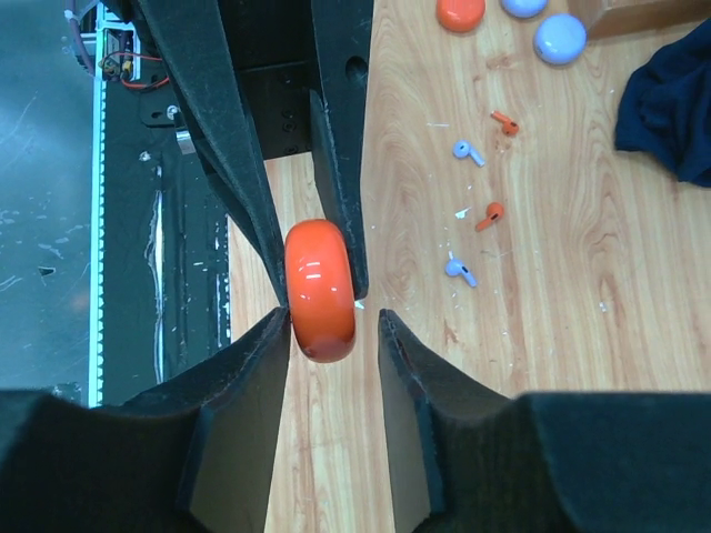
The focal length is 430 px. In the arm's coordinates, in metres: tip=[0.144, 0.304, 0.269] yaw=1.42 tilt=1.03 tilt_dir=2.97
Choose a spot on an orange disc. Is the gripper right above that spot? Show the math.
Orange disc: at (319, 285)
Going straight down, the gripper lands at: (333, 320)
Error right in the image ≈ -0.004 m
Error up in the image ≈ 0.009 m
Image right, in the arm's axes = (cos(yaw), sin(yaw)) = (cos(1.42), sin(1.42)) = (0.150, 0.989)
Image up, in the arm's axes = (-sin(yaw), cos(yaw)) = (-0.989, 0.150)
Move = error right · image right + error up · image up = -0.004 · (0.150, 0.989) + 0.009 · (-0.989, 0.150) = (-0.010, -0.003) m
Target = tip + move = (0.144, 0.304) + (-0.010, -0.003) = (0.134, 0.301) m
Length of the move = √((-0.010)² + (-0.003)²) = 0.010 m
Lined up (within 0.02 m)? 0.010 < 0.02, so yes
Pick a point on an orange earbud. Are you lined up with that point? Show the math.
Orange earbud: at (494, 211)
Going straight down, the gripper lands at: (333, 320)
Error right in the image ≈ 0.152 m
Error up in the image ≈ 0.111 m
Image right, in the arm's axes = (cos(yaw), sin(yaw)) = (cos(1.42), sin(1.42)) = (0.150, 0.989)
Image up, in the arm's axes = (-sin(yaw), cos(yaw)) = (-0.989, 0.150)
Move = error right · image right + error up · image up = 0.152 · (0.150, 0.989) + 0.111 · (-0.989, 0.150) = (-0.087, 0.167) m
Target = tip + move = (0.144, 0.304) + (-0.087, 0.167) = (0.057, 0.471) m
Length of the move = √((-0.087)² + 0.167²) = 0.188 m
Lined up (within 0.02 m)? 0.188 ≥ 0.02, so no
